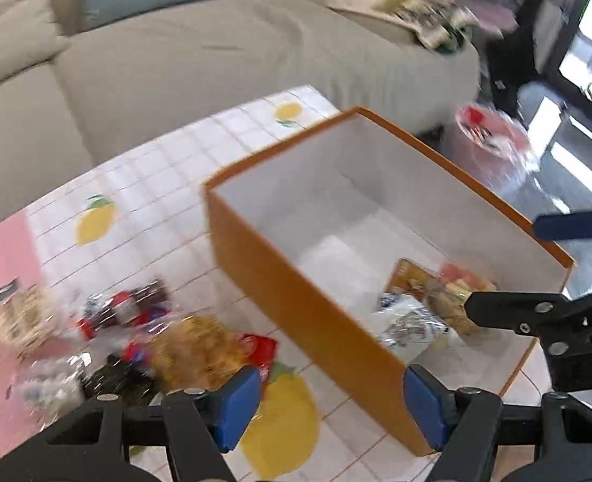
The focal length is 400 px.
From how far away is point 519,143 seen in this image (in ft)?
3.216

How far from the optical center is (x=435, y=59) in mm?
918

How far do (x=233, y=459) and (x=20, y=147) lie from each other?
61.6cm

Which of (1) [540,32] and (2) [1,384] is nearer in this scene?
(2) [1,384]

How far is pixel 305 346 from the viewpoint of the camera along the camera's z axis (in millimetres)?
364

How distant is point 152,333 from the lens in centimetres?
37.4

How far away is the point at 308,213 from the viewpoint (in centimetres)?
49.5

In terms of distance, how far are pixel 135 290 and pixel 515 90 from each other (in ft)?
4.539

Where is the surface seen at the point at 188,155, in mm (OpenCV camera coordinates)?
(-156, -125, 558)

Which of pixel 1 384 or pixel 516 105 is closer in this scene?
pixel 1 384

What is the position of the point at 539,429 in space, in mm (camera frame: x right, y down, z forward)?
(59, 45, 75)

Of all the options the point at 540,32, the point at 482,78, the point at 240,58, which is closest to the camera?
the point at 240,58

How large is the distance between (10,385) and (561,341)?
0.478 meters

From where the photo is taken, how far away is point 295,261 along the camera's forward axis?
1.474 ft

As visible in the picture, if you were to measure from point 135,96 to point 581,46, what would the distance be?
2.196m

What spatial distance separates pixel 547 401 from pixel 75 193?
57.8 cm

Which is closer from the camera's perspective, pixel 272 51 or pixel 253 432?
pixel 253 432

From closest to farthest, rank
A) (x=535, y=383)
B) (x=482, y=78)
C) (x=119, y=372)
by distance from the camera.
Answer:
(x=119, y=372) < (x=535, y=383) < (x=482, y=78)

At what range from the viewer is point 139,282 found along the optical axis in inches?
16.59

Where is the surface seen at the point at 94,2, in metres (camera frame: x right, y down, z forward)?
(-0.548, -0.645, 0.825)

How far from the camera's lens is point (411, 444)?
0.313 meters

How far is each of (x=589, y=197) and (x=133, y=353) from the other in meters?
2.052

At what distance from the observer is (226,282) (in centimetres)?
42.7
